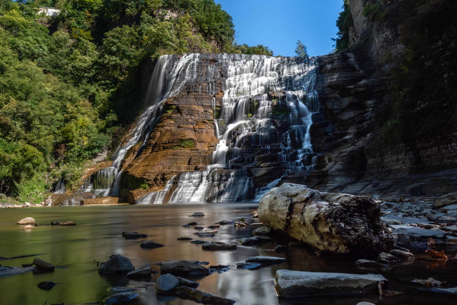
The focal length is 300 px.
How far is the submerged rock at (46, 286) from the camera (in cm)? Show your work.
Endpoints: (37, 285), (56, 284)
Physical size: about 18.0 cm
Size in the image = sqrt((56 - 37)^2 + (285 - 284)^2) = 19 px
Depth = focal length * physical size / size in the image = 300 * 18.0 / 19 = 284.2 cm
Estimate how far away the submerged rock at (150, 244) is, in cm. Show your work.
Endpoints: (139, 245), (164, 245)
Physical size: about 39.3 cm
Size in the image = 164 - 139 = 25 px
Depth = focal length * physical size / size in the image = 300 * 39.3 / 25 = 471.6 cm
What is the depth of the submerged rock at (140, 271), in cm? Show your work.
Endpoints: (126, 275), (152, 269)
Physical size: about 26.2 cm
Size in the image = sqrt((152 - 126)^2 + (275 - 269)^2) = 27 px
Depth = focal length * physical size / size in the image = 300 * 26.2 / 27 = 291.1 cm
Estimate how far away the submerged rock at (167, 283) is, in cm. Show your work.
Endpoints: (155, 283), (179, 283)
Physical size: about 20.5 cm
Size in the image = 179 - 155 = 24 px
Depth = focal length * physical size / size in the image = 300 * 20.5 / 24 = 256.2 cm
